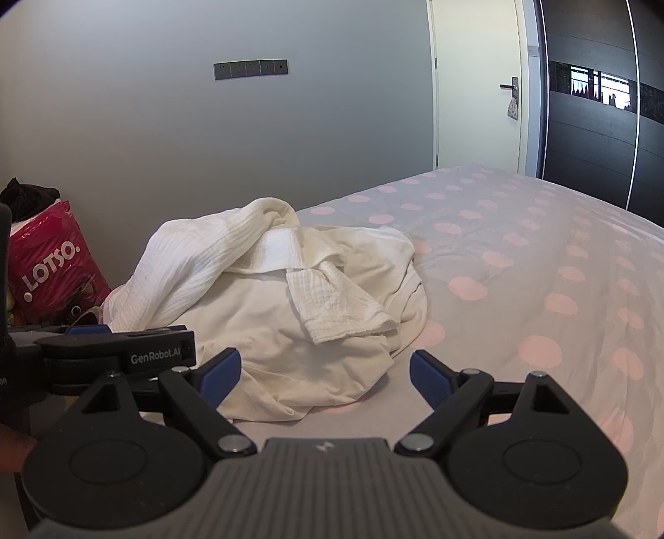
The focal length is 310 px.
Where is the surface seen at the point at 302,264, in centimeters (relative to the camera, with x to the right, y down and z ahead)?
(-3.1, -1.9, 39.7)

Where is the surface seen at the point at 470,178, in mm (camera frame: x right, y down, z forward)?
(614, -431, 1188)

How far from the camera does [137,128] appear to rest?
1158mm

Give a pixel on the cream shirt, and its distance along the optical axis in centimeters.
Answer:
(265,331), 35.9 centimeters

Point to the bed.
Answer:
(518, 265)

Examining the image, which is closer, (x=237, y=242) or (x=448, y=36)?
(x=237, y=242)

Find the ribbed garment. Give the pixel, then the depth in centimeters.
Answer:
[194, 265], 36.1 centimeters

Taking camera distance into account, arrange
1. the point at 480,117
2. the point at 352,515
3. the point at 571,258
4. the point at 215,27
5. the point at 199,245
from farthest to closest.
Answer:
the point at 480,117 → the point at 215,27 → the point at 571,258 → the point at 199,245 → the point at 352,515

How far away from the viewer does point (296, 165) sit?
1810 millimetres

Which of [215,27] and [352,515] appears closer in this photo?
[352,515]

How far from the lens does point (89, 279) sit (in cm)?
97.3

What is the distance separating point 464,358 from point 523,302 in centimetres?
19.5

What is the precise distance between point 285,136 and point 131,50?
1029 mm

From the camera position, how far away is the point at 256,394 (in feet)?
1.07

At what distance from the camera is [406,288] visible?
0.50 metres

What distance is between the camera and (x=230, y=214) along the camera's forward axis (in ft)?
1.40

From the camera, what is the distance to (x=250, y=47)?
4.298 ft

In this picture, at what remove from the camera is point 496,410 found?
0.08 meters

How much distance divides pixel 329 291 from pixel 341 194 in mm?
1844

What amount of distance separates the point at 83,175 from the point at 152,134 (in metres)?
0.39
